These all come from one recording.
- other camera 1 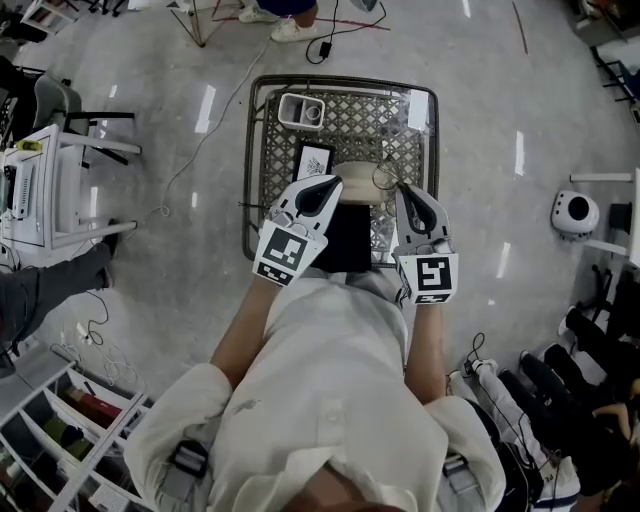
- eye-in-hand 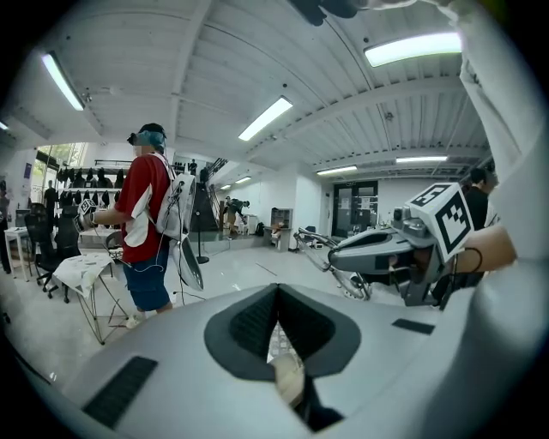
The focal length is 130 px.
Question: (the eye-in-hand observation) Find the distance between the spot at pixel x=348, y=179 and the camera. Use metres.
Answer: Estimated at 4.2 m.

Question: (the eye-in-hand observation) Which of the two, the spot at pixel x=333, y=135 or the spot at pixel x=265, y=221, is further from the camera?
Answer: That would be the spot at pixel x=265, y=221.

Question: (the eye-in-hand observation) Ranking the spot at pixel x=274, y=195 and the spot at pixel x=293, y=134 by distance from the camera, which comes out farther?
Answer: I'd go with the spot at pixel x=274, y=195.

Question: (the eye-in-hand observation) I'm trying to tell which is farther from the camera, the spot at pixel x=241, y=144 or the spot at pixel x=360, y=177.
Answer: The spot at pixel x=360, y=177 is deeper.

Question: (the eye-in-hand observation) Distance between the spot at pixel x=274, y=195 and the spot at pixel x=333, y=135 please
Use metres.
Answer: I'd say 2.5 m.

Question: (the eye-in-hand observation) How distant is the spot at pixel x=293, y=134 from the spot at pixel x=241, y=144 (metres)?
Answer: roughly 1.5 m

